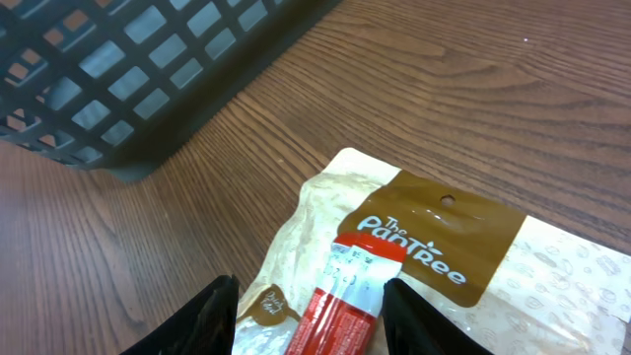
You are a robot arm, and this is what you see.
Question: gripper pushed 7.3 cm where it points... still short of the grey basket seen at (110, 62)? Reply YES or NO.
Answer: YES

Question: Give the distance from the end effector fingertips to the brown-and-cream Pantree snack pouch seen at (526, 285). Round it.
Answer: It's 10 cm.

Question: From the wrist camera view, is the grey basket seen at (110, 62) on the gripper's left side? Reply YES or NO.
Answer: YES

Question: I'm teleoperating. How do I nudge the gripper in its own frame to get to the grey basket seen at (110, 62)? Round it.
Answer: You'd move 14 cm left, 5 cm up and 15 cm forward.

